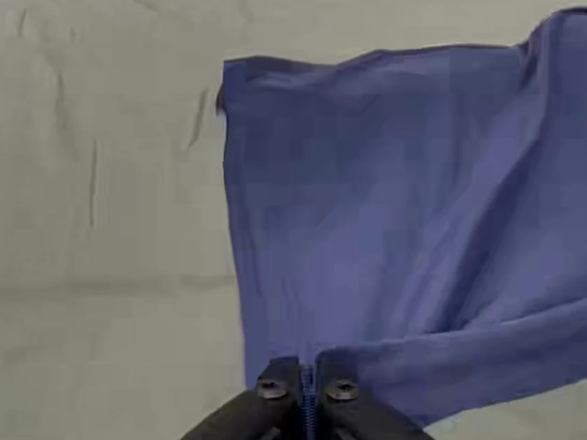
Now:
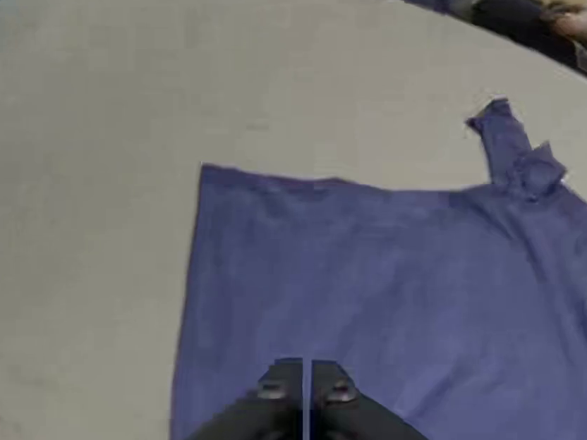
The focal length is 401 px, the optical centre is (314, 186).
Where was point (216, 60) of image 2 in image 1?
[112, 133]
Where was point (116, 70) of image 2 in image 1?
out of view
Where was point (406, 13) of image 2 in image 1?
out of view
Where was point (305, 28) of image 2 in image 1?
out of view
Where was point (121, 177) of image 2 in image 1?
out of view
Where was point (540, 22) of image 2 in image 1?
out of view
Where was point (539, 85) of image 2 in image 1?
out of view
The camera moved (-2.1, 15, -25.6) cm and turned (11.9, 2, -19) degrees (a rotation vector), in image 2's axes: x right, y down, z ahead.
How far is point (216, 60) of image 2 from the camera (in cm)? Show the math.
In image 1: (112, 133)
Lens distortion: too large to triangulate
Depth by eye: about 56.4 cm
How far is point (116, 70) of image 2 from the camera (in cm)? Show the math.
In image 1: out of view, so can't triangulate
Depth by eye: about 49.3 cm
